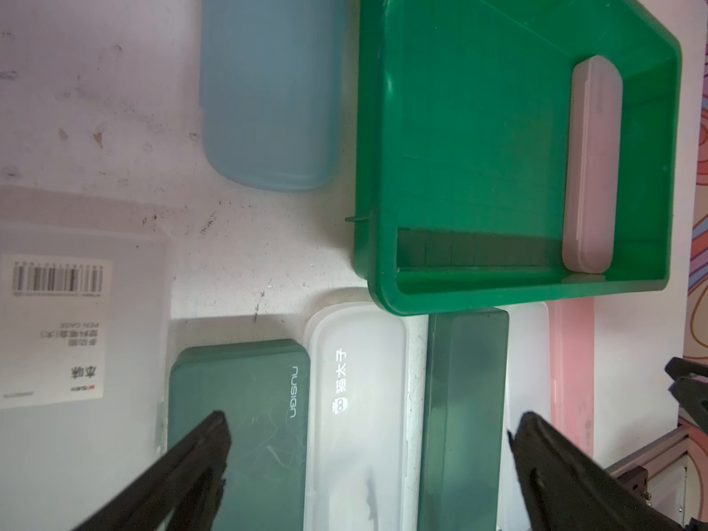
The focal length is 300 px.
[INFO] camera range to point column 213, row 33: 151 mm
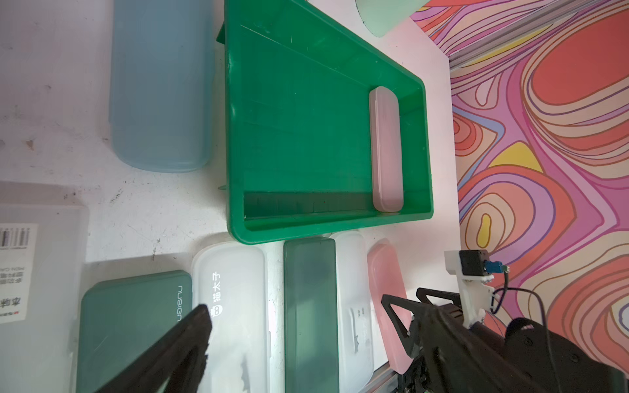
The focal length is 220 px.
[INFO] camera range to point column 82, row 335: 151 mm
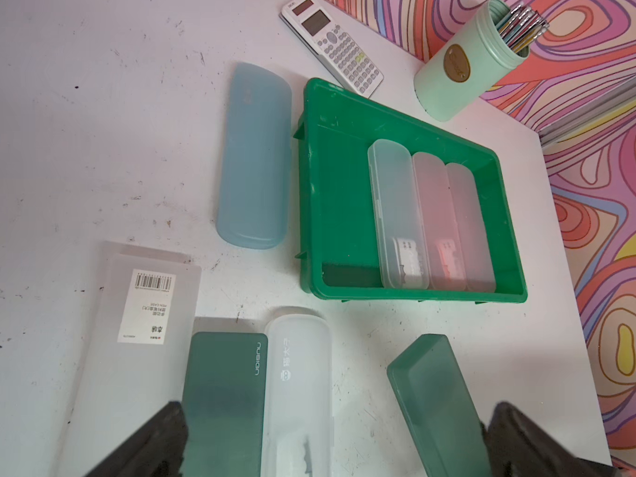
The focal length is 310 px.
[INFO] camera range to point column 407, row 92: 561 mm
